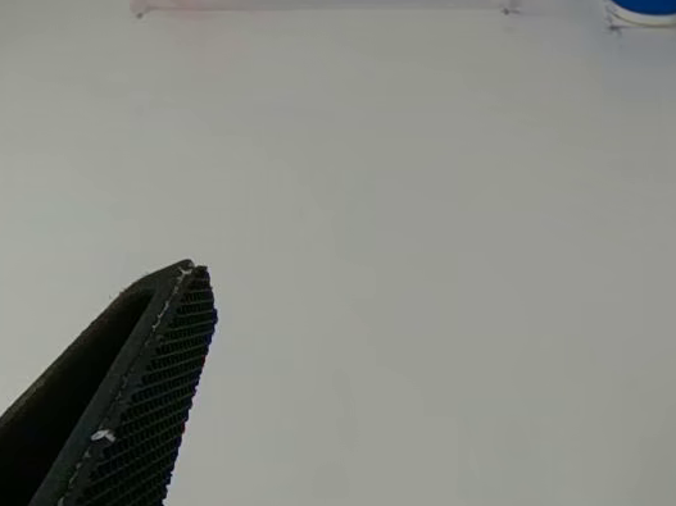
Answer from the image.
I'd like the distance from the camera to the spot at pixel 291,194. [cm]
41.4 cm.
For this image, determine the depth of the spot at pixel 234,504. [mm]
291 mm.
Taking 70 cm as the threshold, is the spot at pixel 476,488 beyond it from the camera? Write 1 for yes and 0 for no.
0
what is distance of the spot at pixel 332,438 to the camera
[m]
0.307 m.
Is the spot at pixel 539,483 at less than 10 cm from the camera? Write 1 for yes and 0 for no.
0
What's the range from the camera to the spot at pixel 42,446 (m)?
0.098 m.
